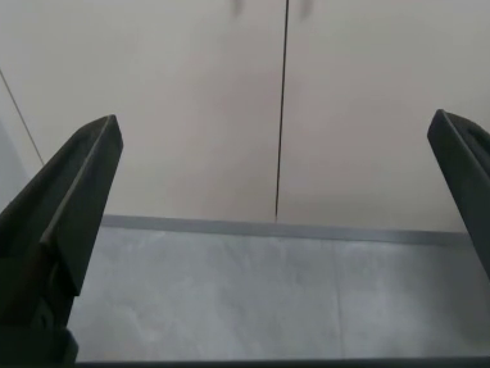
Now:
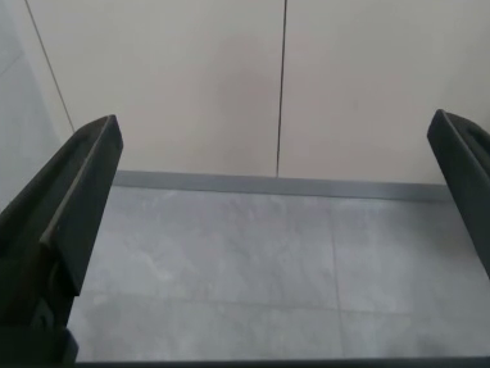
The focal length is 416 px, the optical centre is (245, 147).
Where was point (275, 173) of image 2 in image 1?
[274, 217]
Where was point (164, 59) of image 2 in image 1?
[146, 101]
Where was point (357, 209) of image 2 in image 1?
[364, 254]
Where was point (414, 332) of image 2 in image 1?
out of view
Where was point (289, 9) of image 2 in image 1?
[289, 48]
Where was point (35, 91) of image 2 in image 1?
[0, 135]
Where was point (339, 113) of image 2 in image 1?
[346, 159]
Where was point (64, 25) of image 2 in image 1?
[29, 64]
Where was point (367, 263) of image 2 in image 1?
[376, 321]
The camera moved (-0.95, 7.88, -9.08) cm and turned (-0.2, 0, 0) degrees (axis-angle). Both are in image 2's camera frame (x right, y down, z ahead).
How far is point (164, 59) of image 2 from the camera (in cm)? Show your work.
In image 1: (146, 101)
Lens distortion: small
Corrected for the turn = (146, 101) rotated by (0.2, 0, 0) degrees = (146, 100)
Parallax in y = 100 - 59 = 41 px
Pixels from centre = 100 - 147 = -47 px
Depth = (focal length * move down - pixels from centre * move ahead) / parallax = (416 * 7.88 - (-47) * (-9.08)) / 41 = (3278.08 - 426.76) / 41 = 2851.32 / 41 = 69.5 cm
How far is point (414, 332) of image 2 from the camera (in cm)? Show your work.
In image 1: out of view, so can't triangulate
Depth by eye ~ 74.1 cm
